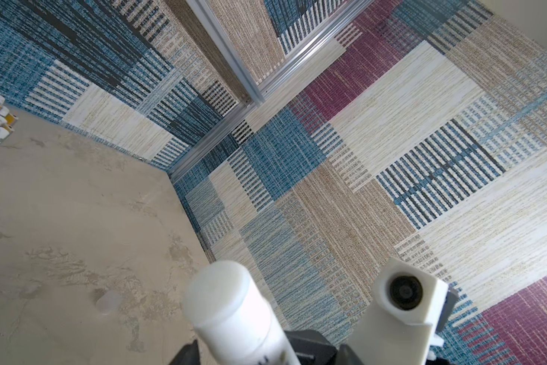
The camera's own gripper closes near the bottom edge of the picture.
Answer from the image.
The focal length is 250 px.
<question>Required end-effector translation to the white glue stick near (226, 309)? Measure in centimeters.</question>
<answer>I'd say 1.1 cm to the left, 3.1 cm up and 0.6 cm back.</answer>
